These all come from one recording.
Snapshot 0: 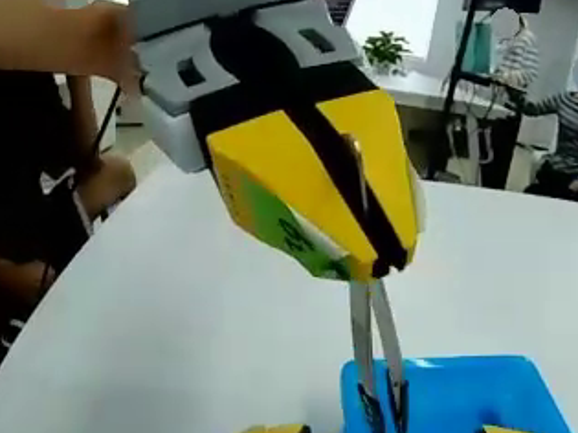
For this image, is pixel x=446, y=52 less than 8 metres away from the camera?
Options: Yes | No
Yes
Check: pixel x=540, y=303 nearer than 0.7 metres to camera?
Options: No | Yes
Yes
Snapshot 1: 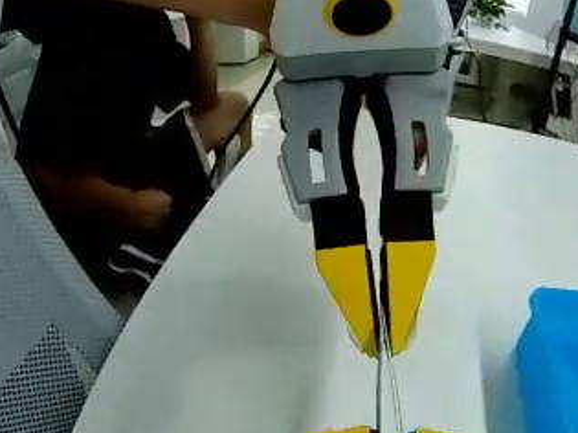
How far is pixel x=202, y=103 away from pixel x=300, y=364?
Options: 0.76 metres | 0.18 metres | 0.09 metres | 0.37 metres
0.76 metres
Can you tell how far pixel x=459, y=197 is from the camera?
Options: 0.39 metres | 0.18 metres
0.39 metres
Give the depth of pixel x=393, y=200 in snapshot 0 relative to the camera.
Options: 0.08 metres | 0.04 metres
0.08 metres
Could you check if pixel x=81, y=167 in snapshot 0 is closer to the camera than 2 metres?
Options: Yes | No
Yes
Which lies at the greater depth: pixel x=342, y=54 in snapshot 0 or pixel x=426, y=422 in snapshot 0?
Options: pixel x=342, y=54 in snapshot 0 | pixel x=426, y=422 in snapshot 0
pixel x=426, y=422 in snapshot 0
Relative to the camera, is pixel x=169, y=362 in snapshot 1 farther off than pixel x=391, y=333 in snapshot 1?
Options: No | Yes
Yes
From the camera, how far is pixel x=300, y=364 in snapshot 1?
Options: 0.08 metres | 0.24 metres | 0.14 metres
0.24 metres
